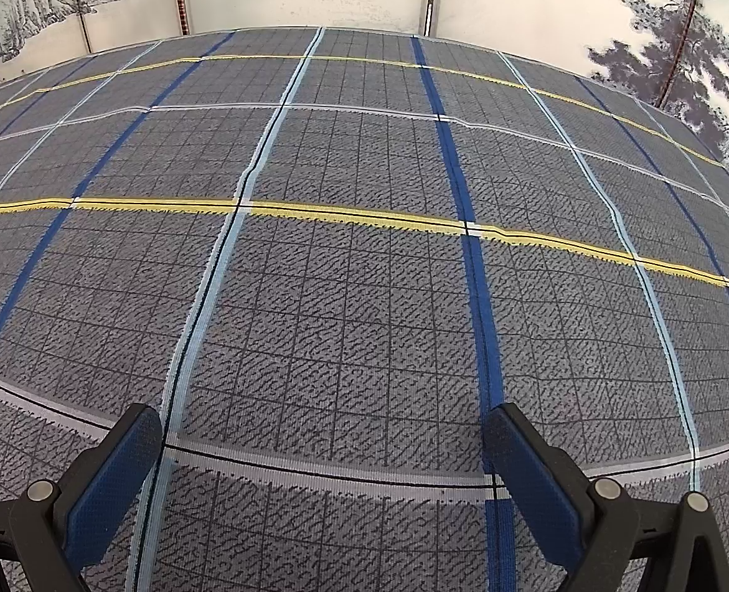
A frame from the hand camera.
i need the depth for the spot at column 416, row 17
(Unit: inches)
23.1 inches
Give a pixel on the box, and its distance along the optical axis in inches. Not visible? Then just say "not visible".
not visible
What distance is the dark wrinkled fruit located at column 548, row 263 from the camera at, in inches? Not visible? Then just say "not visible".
not visible
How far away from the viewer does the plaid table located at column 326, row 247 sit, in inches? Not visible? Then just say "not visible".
6.1 inches
